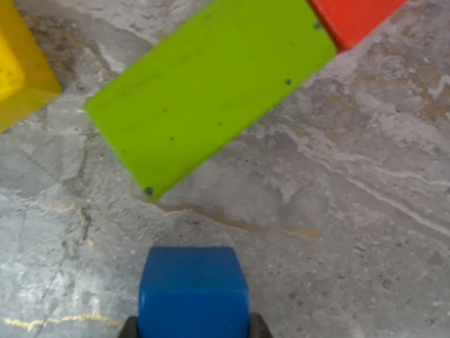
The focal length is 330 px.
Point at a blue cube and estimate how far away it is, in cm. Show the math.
Position in the image: (193, 287)
Opposite edges: (138, 325), (248, 325)
Apparent span = 248 − 138 = 110 px
Real span ≈ 2.9 cm
Depth = focal length × real span ÷ apparent span = 330 × 2.9 ÷ 110 = 8.7 cm
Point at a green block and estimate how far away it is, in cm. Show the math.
Position in the image: (249, 48)
Opposite edges: (117, 154), (308, 2)
Apparent span = √((308 − 117)² + (154 − 2)²) = 244 px
Real span ≈ 6.3 cm
Depth = focal length × real span ÷ apparent span = 330 × 6.3 ÷ 244 = 8.5 cm
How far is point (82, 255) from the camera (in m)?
0.12
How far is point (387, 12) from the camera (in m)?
0.09
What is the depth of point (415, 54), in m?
0.12
